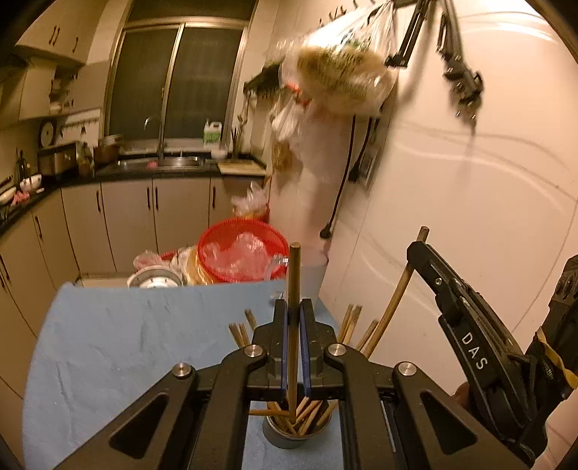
camera depth of point [212, 111]: 1650mm
pixel of the bowl: [155, 280]
